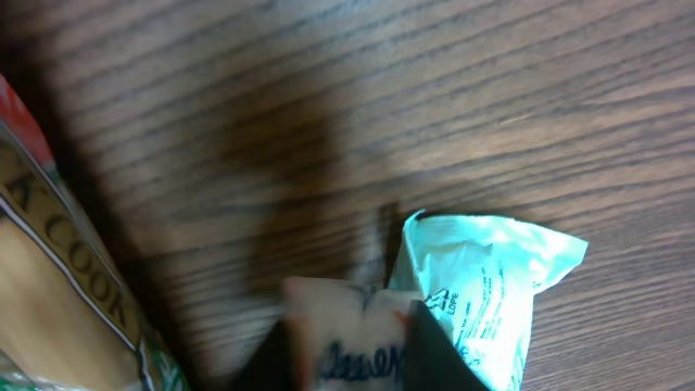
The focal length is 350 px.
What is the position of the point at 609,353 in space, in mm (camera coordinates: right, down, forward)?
(130, 78, 174)

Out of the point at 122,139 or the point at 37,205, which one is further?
the point at 122,139

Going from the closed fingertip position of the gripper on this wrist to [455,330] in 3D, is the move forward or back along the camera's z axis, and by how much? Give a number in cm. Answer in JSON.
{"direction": "forward", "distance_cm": 1.9}

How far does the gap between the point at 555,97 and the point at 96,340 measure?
162 mm

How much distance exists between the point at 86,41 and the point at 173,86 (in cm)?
2.6

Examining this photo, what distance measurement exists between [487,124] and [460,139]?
0.011m

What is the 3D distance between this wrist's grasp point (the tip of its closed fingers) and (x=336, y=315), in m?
0.023

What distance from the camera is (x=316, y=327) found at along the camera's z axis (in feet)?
0.240

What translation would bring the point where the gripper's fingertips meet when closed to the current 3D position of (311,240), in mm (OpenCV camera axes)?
(-13, -17, 39)

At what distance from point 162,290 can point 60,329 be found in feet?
0.174

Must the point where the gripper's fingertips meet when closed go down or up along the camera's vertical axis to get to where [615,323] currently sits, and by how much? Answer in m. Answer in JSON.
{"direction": "down", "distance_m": 0.027}

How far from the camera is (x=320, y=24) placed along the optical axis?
111mm

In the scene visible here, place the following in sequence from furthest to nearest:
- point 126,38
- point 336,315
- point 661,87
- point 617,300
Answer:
1. point 617,300
2. point 661,87
3. point 126,38
4. point 336,315

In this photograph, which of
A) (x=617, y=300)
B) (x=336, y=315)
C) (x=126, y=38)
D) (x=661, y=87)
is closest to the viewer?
(x=336, y=315)

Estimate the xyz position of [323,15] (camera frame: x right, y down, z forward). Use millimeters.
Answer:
(-8, -57, 110)

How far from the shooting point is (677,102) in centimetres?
13.4

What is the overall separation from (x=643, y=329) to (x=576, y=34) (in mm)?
147

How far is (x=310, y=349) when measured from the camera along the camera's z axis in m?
0.071

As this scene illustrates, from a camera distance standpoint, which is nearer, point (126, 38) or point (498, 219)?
point (126, 38)

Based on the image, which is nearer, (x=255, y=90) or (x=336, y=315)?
(x=336, y=315)

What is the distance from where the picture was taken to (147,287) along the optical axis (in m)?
0.133

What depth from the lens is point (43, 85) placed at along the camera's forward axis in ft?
0.351

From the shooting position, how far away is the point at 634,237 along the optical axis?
0.152 m

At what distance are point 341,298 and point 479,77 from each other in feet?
0.298

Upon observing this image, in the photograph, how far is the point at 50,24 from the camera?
10.2cm

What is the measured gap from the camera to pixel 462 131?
0.128 meters

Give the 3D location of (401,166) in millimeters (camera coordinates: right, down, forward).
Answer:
(19, -11, 129)
